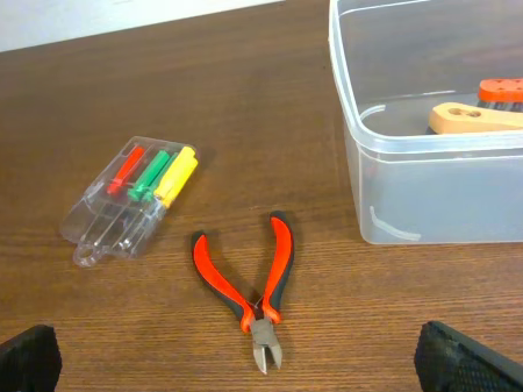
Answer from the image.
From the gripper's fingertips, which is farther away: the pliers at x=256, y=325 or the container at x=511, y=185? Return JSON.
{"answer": "container"}

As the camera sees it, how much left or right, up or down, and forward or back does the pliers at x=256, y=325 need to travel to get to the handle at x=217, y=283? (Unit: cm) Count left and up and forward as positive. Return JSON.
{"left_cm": 2.4, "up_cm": 2.1, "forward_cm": 2.1}

